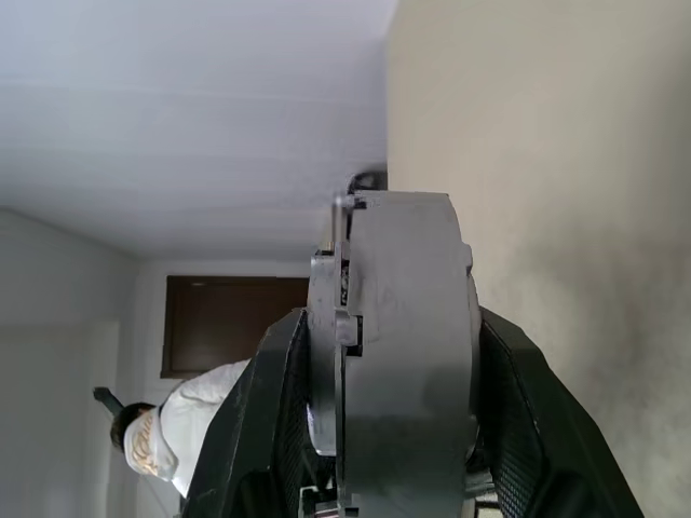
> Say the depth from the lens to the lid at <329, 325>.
Approximately 8cm.
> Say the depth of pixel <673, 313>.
Approximately 18cm.
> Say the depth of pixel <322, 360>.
Approximately 8cm.
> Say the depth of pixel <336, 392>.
Approximately 8cm.
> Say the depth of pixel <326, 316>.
Approximately 8cm.
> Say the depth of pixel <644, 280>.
Approximately 20cm.
